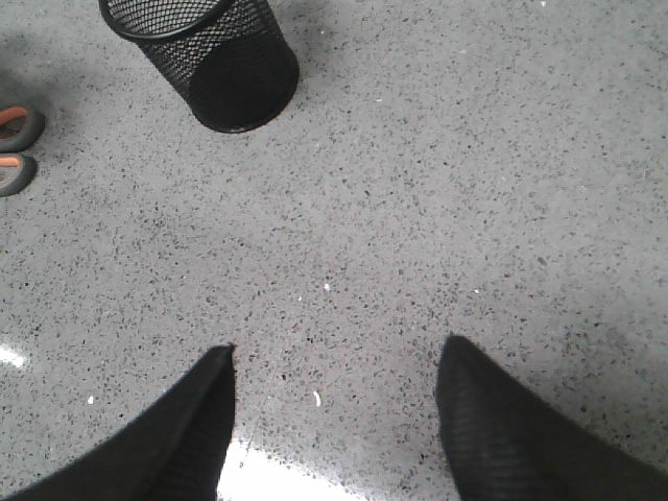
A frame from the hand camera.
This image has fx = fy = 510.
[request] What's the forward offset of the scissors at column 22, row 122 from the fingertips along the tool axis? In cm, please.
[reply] 31.2 cm
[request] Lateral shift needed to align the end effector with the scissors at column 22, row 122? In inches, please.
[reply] Left by 9.5 in
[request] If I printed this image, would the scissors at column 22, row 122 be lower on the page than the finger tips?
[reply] No
